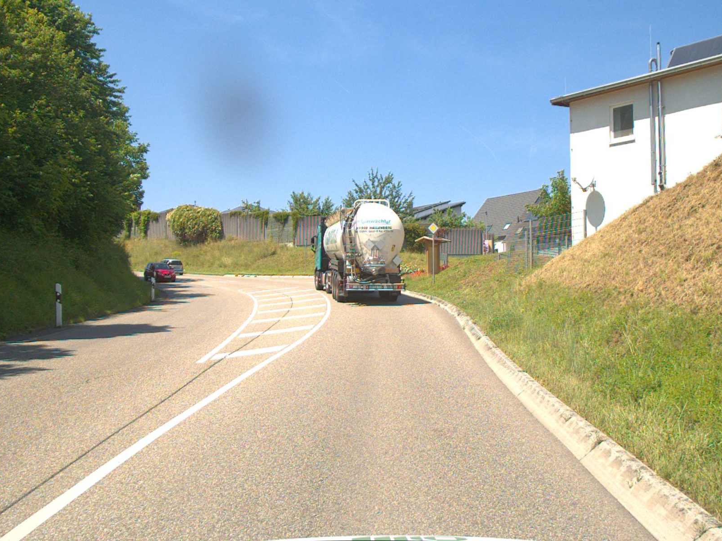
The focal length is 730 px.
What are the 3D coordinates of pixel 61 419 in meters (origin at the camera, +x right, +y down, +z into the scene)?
(-3.07, 1.46, 7.52)

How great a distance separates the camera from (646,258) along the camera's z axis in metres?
12.3

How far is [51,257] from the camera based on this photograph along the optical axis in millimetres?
24437

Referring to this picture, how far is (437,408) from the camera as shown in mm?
8280

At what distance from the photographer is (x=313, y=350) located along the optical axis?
46.1 feet

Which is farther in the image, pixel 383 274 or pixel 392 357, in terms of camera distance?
pixel 383 274

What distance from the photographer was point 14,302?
1896 centimetres

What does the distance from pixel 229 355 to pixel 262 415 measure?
529cm

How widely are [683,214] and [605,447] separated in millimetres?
7852

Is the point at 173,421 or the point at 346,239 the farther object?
the point at 346,239

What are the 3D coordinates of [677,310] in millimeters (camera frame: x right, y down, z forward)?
(4079, 492, 9330)

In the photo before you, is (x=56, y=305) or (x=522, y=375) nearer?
(x=522, y=375)

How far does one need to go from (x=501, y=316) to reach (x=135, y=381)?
8.03 m

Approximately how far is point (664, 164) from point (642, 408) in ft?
59.8

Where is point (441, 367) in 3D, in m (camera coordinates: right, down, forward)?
(1.30, 1.49, 11.71)

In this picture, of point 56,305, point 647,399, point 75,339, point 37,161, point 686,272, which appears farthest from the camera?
point 37,161

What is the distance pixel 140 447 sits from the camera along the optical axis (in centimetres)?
629

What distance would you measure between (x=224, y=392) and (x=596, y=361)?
15.4 ft

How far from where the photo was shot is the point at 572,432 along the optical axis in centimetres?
671

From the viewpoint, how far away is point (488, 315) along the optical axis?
17.4 metres

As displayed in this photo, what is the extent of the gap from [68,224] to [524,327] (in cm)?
2117

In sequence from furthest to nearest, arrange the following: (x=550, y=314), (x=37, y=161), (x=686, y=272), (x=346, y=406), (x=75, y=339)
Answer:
1. (x=37, y=161)
2. (x=75, y=339)
3. (x=550, y=314)
4. (x=686, y=272)
5. (x=346, y=406)

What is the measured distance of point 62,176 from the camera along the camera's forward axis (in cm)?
2492
